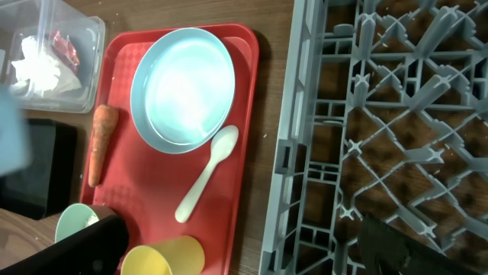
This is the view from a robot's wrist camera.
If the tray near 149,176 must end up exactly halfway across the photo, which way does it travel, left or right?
Right
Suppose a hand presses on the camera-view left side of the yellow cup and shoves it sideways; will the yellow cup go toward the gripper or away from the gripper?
Toward the gripper
